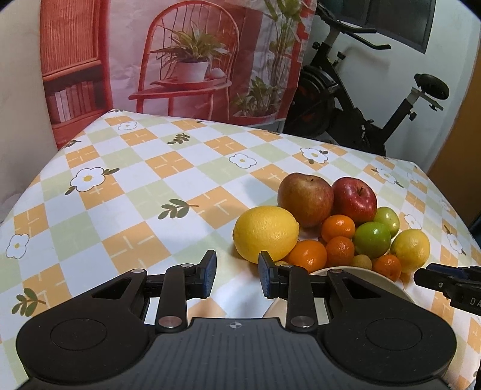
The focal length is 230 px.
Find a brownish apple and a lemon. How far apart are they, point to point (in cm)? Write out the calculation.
Brownish apple: at (306, 195), depth ≈ 23.0 cm
Lemon: at (263, 228), depth ≈ 19.2 cm
Difference across the image ≈ 5.9 cm
Depth difference = 23.0 - 19.2 = 3.8 cm
Total distance = √(difference across the image² + depth difference²) = √(5.9² + 3.8²) = 7.0 cm
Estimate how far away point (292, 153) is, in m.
0.405
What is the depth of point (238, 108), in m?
1.020
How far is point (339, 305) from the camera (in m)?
0.069
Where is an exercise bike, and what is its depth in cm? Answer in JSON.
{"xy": [313, 114], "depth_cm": 127.4}
